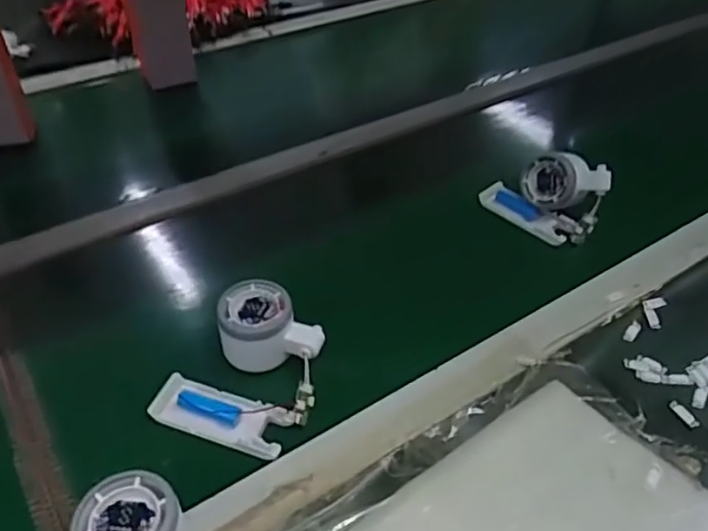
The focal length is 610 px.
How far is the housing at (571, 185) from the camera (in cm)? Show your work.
Opposite edges: (522, 194), (604, 164)
Physical span ≈ 9.1 cm
Span in pixels = √((604 - 522)² + (194 - 164)²) = 87 px
Distance = focal length × physical span / span in pixels = 610 × 9.1 / 87 = 63.8 cm
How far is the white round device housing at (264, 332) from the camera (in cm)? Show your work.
Opposite edges: (217, 327), (322, 327)
Physical span ≈ 8.5 cm
Span in pixels = 322 - 217 = 105 px
Distance = focal length × physical span / span in pixels = 610 × 8.5 / 105 = 49.4 cm
